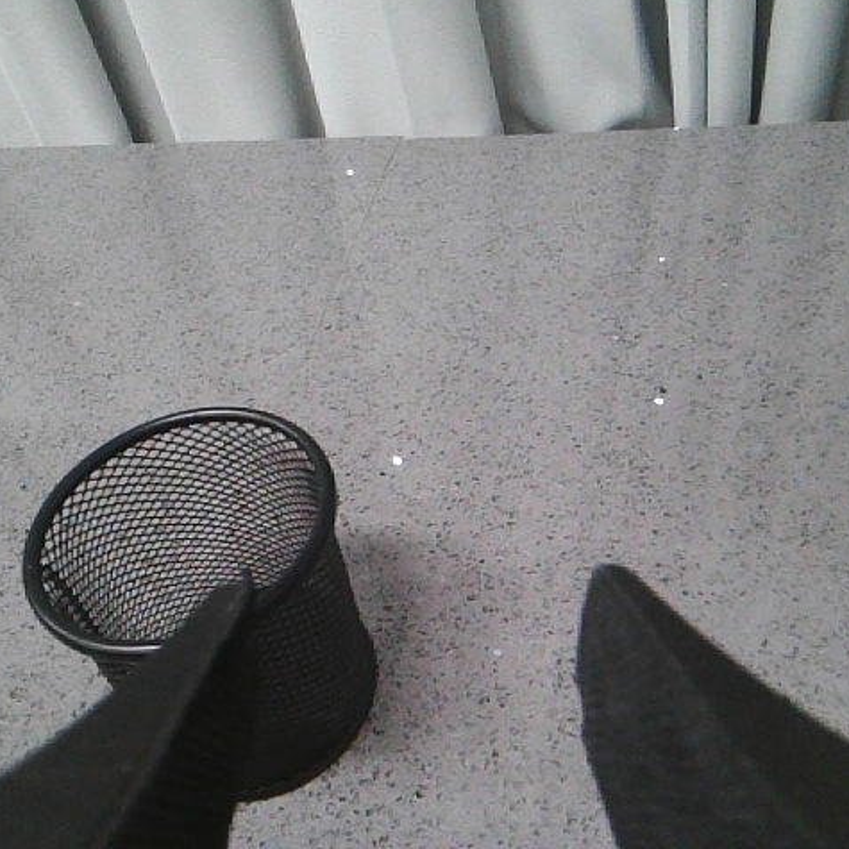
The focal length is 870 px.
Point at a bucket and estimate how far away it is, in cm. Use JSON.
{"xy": [188, 553], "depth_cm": 31.6}
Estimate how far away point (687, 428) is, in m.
0.380
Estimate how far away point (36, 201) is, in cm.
62.3
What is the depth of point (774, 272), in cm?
44.8
